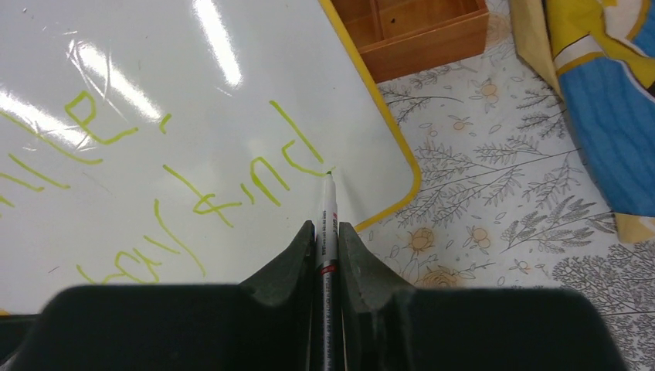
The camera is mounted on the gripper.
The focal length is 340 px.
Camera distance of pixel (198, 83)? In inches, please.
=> 7.9 in
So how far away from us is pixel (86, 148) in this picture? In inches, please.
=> 8.3 in
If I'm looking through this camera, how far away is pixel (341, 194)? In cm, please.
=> 24.9 cm
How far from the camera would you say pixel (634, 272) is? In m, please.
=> 0.221 m
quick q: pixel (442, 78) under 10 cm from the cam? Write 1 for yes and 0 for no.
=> 0
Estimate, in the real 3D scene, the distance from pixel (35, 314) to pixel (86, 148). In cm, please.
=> 16.9 cm
